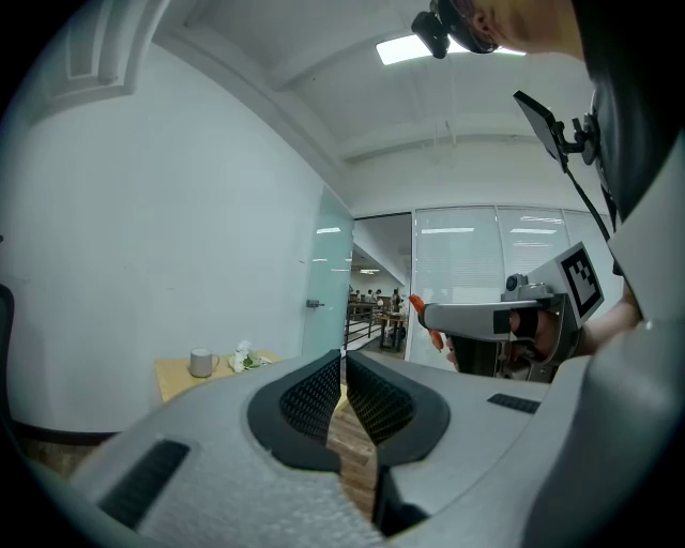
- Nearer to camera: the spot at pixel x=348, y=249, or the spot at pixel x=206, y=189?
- the spot at pixel x=206, y=189
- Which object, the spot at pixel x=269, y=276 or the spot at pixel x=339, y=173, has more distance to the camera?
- the spot at pixel x=339, y=173
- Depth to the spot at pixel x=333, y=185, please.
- about 2.39 metres
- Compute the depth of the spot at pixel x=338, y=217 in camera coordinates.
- about 2.06 metres
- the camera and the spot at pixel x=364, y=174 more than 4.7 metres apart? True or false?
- false
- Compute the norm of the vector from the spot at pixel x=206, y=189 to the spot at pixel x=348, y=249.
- about 1.79 metres
